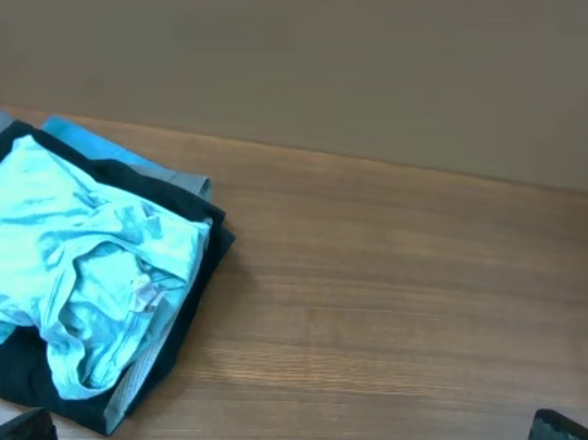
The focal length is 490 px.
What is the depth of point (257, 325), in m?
0.569
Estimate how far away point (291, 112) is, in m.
0.687
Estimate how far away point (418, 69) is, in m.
0.626
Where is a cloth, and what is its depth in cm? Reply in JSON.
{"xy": [8, 367], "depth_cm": 42.2}
